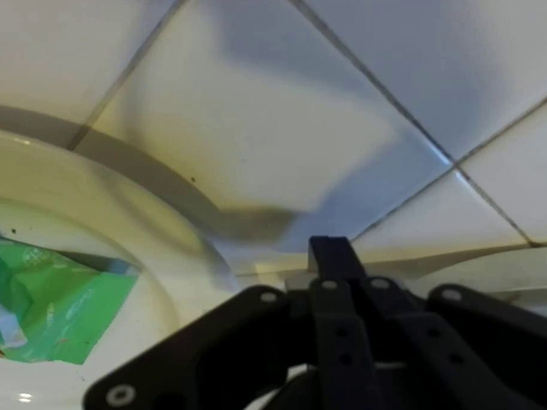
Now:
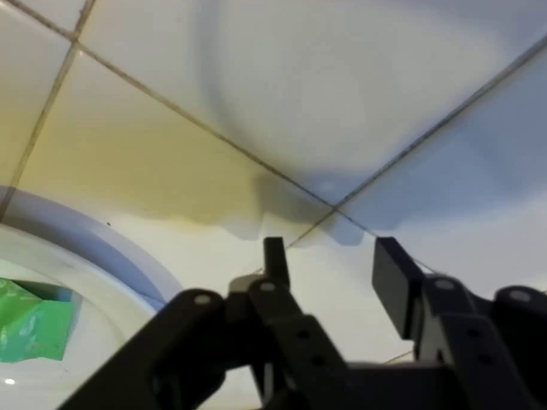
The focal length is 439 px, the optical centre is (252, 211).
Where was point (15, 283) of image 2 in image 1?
[62, 254]
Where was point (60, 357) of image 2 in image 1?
[81, 360]
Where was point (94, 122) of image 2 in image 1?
[220, 41]
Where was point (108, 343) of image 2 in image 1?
[150, 338]
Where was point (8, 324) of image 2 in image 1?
[56, 300]
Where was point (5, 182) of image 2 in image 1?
[80, 118]
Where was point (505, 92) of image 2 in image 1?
out of view
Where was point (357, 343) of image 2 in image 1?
hidden
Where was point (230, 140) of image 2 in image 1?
[370, 74]
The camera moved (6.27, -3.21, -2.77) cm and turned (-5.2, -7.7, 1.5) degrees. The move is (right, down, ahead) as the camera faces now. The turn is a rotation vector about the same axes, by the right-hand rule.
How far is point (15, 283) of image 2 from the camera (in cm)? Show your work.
Match in image 1: (62, 254)
Lens distortion: small
Corrected for the turn = (62, 254) rotated by (5.2, 7.7, -1.5) degrees = (130, 217)
Parallax in x = 130 - 15 = 115 px
Pixels from centre = 130 - 252 = -122 px
Depth = (focal length * move right - pixels from centre * move ahead) / parallax = (439 * 6.27 - (-122) * (-2.77)) / 115 = (2752.53 - 337.94) / 115 = 2414.59 / 115 = 21.0 cm
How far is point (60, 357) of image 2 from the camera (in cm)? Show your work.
Match in image 1: (81, 360)
Lens distortion: small
Corrected for the turn = (81, 360) rotated by (5.2, 7.7, -1.5) degrees = (153, 315)
Parallax in x = 153 - 60 = 93 px
Pixels from centre = 153 - 252 = -99 px
Depth = (focal length * move right - pixels from centre * move ahead) / parallax = (439 * 6.27 - (-99) * (-2.77)) / 93 = (2752.53 - 274.23) / 93 = 2478.3 / 93 = 26.6 cm
